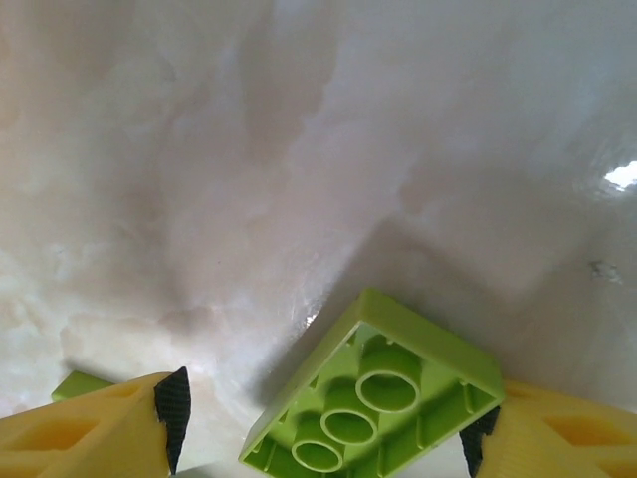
The distance between the lens and the point at [400, 119] is 6.5 centimetres.
The camera is separated from the point at [235, 102] by 6.9 centimetres.
The distance between the camera and the point at [479, 124] comes out to 6.2 centimetres.
The segment joining the point at [406, 291] and the point at [235, 102] has a length of 5.0 centimetres.
Between the point at [119, 317] and the point at [269, 82], the lens is nearest to the point at [269, 82].
The camera sees the point at [406, 291] at a depth of 8.2 centimetres.
The point at [113, 452] is at a depth of 6.4 centimetres.
The actual distance between the point at [119, 317] and the point at [400, 119] is close to 9.0 centimetres.
